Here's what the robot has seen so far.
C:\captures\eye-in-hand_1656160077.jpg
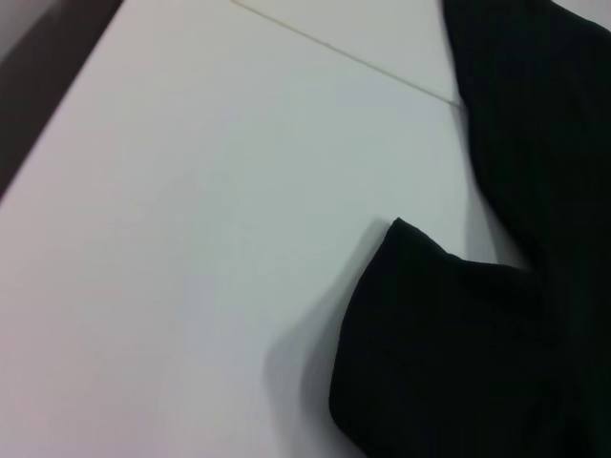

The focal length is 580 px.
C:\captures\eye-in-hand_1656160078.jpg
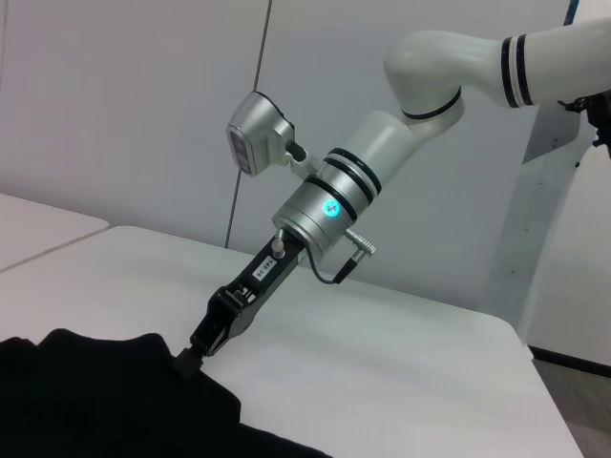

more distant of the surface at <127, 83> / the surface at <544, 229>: The surface at <544, 229>.
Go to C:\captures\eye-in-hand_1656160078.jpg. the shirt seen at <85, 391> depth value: 40.6 cm.
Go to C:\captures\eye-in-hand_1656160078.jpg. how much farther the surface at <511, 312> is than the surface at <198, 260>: 126.0 cm.
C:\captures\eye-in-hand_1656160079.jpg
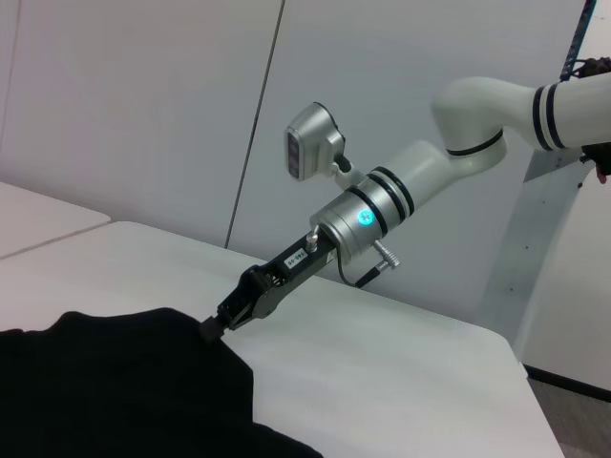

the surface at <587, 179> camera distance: 195.7 cm.
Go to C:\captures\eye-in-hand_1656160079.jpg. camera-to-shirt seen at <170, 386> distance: 43.0 cm.
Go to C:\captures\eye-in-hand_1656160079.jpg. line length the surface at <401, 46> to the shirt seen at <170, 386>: 55.7 cm.
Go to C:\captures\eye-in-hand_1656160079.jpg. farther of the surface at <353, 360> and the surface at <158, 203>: The surface at <158, 203>.
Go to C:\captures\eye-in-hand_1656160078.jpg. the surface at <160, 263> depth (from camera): 72.9 cm.
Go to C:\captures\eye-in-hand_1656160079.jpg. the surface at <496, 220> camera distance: 81.1 cm.
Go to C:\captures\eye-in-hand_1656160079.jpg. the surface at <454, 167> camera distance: 54.8 cm.
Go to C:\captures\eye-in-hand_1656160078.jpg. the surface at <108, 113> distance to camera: 84.1 cm.
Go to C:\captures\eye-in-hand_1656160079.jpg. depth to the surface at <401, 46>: 78.3 cm.
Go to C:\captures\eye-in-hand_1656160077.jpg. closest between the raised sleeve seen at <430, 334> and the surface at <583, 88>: The raised sleeve seen at <430, 334>.
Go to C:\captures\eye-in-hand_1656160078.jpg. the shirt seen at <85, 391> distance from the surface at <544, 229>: 182.2 cm.
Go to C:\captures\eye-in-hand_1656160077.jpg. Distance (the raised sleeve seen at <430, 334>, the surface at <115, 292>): 14.0 cm.
